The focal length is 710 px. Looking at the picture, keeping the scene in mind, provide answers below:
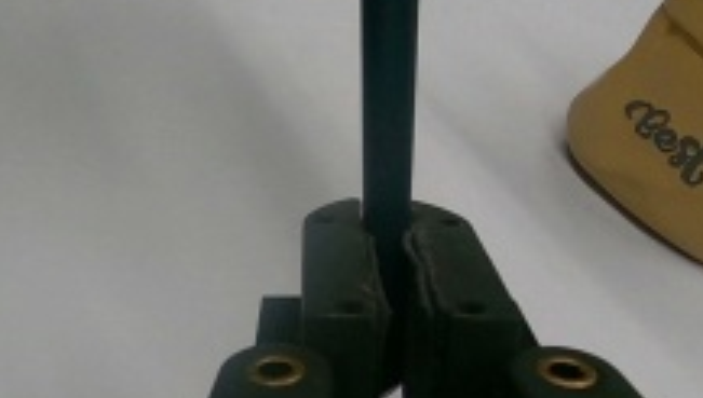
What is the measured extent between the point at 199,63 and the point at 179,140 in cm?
4.3

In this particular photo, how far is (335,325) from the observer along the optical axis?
7.5 centimetres

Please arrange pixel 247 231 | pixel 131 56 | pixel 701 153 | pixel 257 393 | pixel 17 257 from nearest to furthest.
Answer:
pixel 257 393 < pixel 17 257 < pixel 247 231 < pixel 701 153 < pixel 131 56

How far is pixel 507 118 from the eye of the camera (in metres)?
0.264

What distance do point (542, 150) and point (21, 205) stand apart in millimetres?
172

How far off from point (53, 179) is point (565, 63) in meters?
0.218

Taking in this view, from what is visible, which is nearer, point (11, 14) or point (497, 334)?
point (497, 334)

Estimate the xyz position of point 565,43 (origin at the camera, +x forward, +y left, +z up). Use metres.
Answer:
(0.325, -0.096, 0.070)

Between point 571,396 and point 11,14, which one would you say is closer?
point 571,396

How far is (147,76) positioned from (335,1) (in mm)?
100

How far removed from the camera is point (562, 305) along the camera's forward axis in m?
0.199

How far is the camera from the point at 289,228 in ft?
0.640

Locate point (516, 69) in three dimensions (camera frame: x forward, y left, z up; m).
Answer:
(0.294, -0.067, 0.053)

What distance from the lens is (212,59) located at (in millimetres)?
244

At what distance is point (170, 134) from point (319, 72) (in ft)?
0.220

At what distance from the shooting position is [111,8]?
25.1cm

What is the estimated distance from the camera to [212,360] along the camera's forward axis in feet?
0.516

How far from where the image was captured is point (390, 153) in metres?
0.083

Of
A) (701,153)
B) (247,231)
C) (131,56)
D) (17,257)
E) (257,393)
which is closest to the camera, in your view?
(257,393)

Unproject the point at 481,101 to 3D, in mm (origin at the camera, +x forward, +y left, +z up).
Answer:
(268, -48, 36)

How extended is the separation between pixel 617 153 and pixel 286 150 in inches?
4.16

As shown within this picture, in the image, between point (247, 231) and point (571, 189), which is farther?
point (571, 189)

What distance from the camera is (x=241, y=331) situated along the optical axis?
16.5 cm
